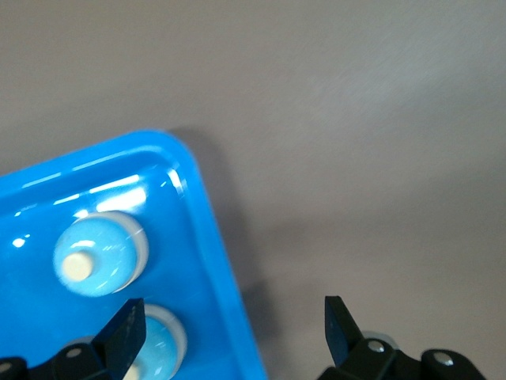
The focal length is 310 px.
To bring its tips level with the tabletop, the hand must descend 0.080 m.
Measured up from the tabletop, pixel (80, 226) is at 0.032 m.
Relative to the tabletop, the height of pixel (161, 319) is 0.017 m.
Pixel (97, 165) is 0.032 m above the tabletop.
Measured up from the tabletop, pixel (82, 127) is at 0.000 m.
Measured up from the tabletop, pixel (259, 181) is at 0.000 m.
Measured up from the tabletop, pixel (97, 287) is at 0.036 m.
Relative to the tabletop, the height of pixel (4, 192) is 0.034 m.
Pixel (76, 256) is 0.045 m above the tabletop.
